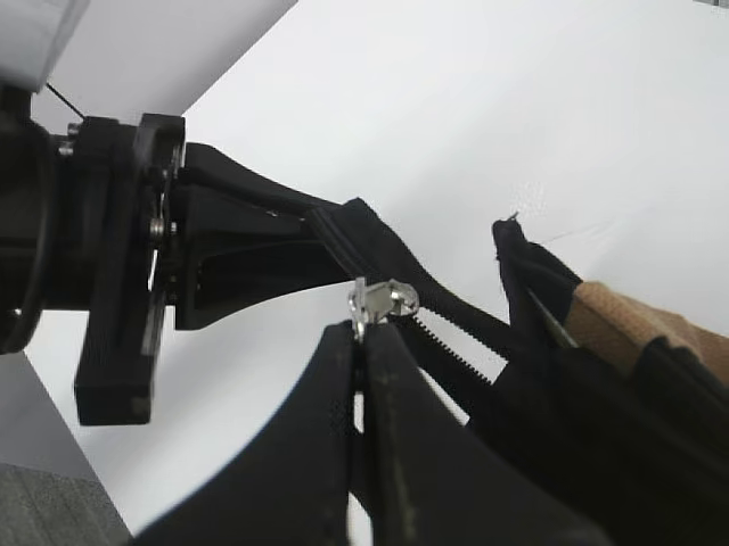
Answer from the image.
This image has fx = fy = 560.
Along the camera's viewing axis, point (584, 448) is 6.1 inches out.
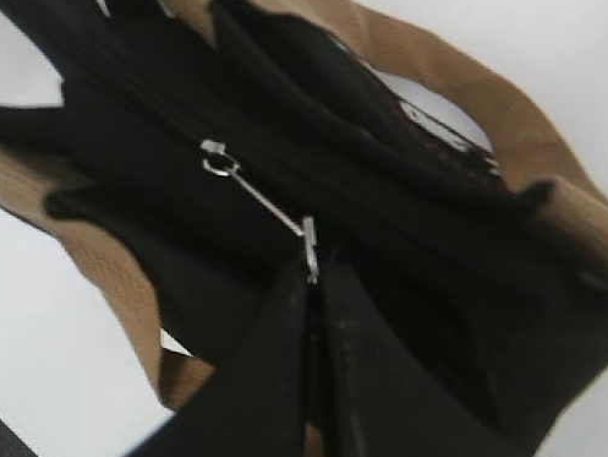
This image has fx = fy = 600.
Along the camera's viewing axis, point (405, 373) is 3.2 inches out.
